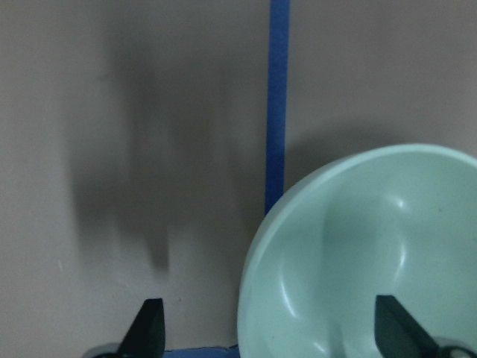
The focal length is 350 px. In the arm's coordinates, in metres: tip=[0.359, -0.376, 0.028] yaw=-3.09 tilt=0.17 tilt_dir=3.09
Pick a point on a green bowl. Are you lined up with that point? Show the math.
Green bowl: at (381, 221)
Where the gripper would land: (264, 297)
Error right in the image: about 0.070 m
Error up in the image: about 0.029 m
Image right, in the arm's axes = (cos(yaw), sin(yaw)) = (cos(-3.09), sin(-3.09)) = (-0.999, -0.052)
Image up, in the arm's axes = (-sin(yaw), cos(yaw)) = (0.052, -0.999)
Move = error right * image right + error up * image up = 0.070 * (-0.999, -0.052) + 0.029 * (0.052, -0.999) = (-0.068, -0.033) m
New position = tip + move = (0.359, -0.376) + (-0.068, -0.033) = (0.291, -0.409) m
Length of the move = sqrt((-0.068)^2 + (-0.033)^2) = 0.076 m
Lined up (within 0.02 m)? 0.076 >= 0.02, so no
